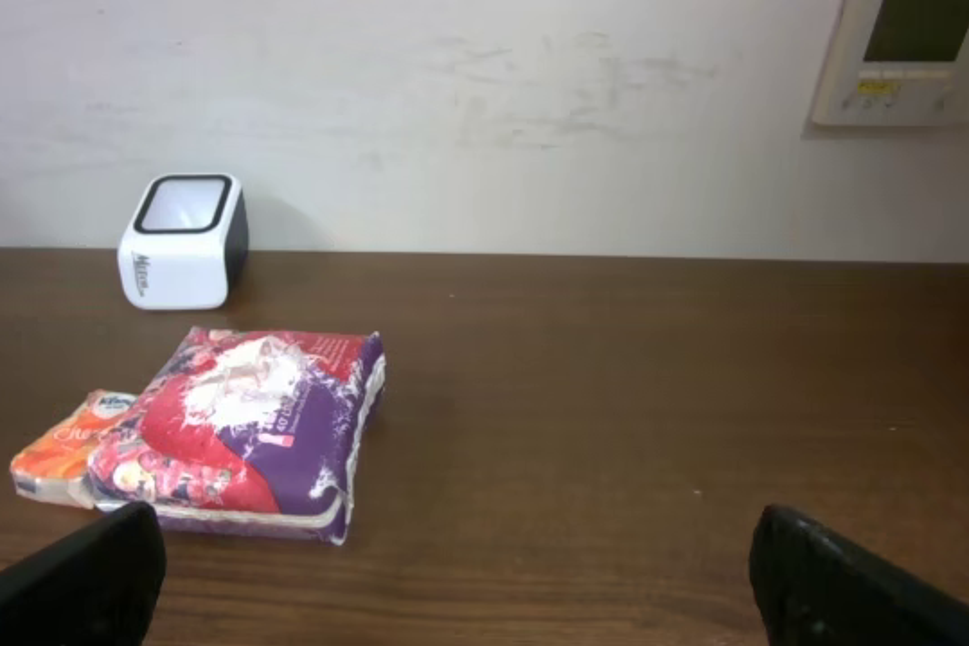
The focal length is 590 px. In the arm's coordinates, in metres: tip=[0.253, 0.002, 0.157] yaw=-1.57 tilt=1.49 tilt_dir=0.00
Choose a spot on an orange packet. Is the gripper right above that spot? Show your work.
Orange packet: at (49, 466)
Going straight down, the gripper lands: below the image
Error right in the image ≈ -0.215 m
Error up in the image ≈ 0.164 m
Image right, in the arm's axes = (cos(yaw), sin(yaw)) = (cos(-1.57), sin(-1.57)) = (0.001, -1.000)
Image up, in the arm's axes = (-sin(yaw), cos(yaw)) = (1.000, 0.001)
Move = error right * image right + error up * image up = -0.215 * (0.001, -1.000) + 0.164 * (1.000, 0.001) = (0.164, 0.215) m
Goal = tip + move = (0.253, 0.002) + (0.164, 0.215) = (0.417, 0.217) m
Length of the move = sqrt(0.164^2 + 0.215^2) = 0.270 m
Lined up (within 0.02 m)? 0.270 >= 0.02, so no
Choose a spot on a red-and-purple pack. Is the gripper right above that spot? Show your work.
Red-and-purple pack: at (229, 448)
Going straight down, the gripper lands: below the image
Error right in the image ≈ -0.105 m
Error up in the image ≈ 0.143 m
Image right, in the arm's axes = (cos(yaw), sin(yaw)) = (cos(-1.57), sin(-1.57)) = (0.001, -1.000)
Image up, in the arm's axes = (-sin(yaw), cos(yaw)) = (1.000, 0.001)
Move = error right * image right + error up * image up = -0.105 * (0.001, -1.000) + 0.143 * (1.000, 0.001) = (0.143, 0.105) m
Goal = tip + move = (0.253, 0.002) + (0.143, 0.105) = (0.396, 0.107) m
Length of the move = sqrt(0.143^2 + 0.105^2) = 0.177 m
Lined up (within 0.02 m)? 0.177 >= 0.02, so no
